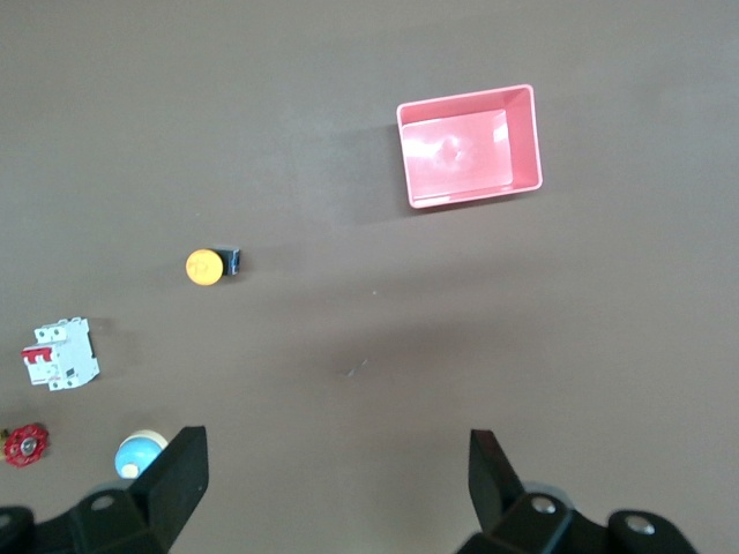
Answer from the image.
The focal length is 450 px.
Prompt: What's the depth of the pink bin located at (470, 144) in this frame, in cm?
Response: 53.6 cm

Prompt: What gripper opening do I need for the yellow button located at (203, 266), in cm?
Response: 3.9 cm

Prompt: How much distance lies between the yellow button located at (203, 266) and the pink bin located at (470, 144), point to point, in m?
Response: 0.337 m

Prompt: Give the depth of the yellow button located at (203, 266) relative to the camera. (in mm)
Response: 468 mm

